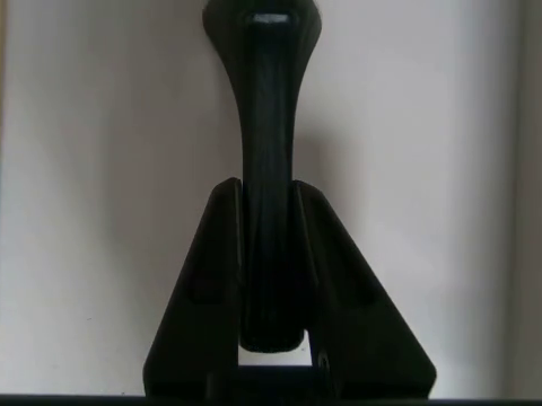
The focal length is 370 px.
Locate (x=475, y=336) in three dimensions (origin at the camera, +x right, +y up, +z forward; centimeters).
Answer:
(10.4, -6.8, 19.6)

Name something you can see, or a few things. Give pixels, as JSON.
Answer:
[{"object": "black spoon", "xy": [264, 102]}]

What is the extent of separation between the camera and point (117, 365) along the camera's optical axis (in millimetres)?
176

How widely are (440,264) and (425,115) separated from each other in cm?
7.4

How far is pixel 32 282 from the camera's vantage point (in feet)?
0.554

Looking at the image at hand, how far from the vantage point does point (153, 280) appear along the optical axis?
0.580 ft

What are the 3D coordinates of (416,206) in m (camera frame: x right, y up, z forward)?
(0.071, -0.002, 0.188)

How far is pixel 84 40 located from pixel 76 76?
17 mm

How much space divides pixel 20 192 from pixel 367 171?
16.8cm

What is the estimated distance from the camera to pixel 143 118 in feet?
0.568

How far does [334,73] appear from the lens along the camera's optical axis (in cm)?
17.8

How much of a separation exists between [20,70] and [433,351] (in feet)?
0.805

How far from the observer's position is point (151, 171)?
175 mm

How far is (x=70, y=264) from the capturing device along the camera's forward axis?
172mm

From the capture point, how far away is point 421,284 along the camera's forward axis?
0.191m
